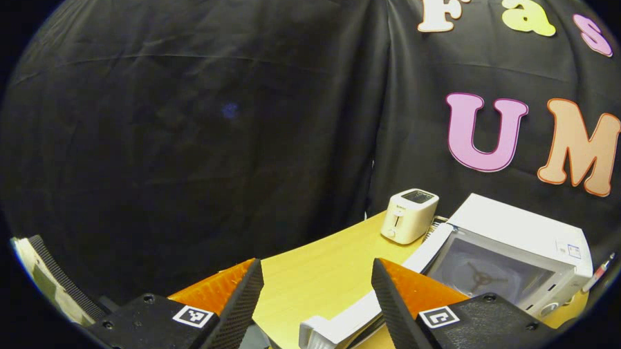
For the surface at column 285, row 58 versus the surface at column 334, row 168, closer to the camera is the surface at column 285, row 58.
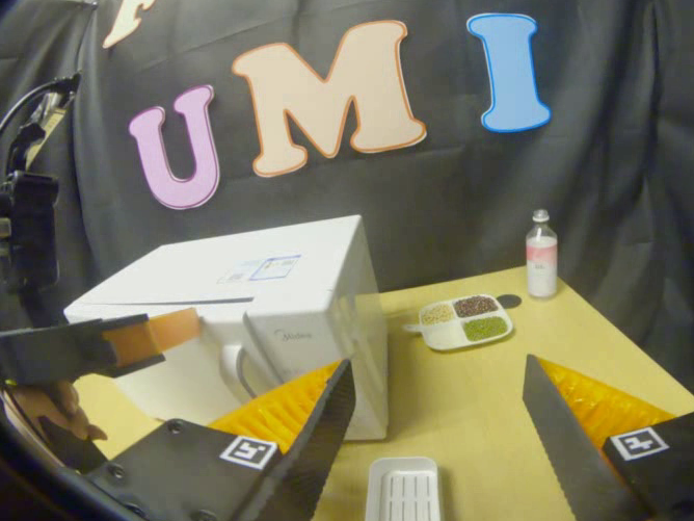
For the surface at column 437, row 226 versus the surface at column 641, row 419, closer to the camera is the surface at column 641, row 419.
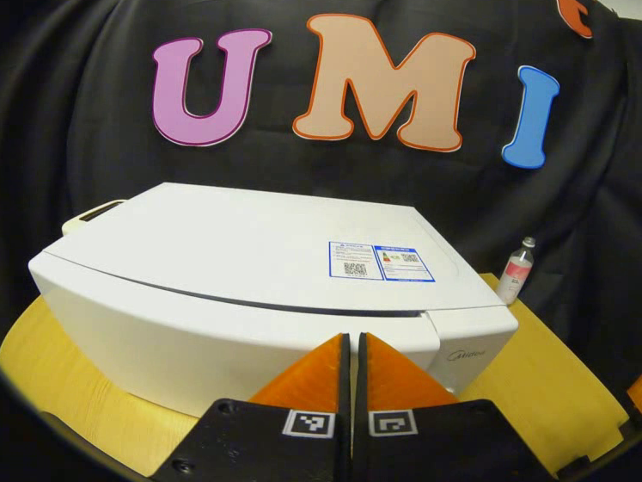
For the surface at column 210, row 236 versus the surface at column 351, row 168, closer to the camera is the surface at column 210, row 236.
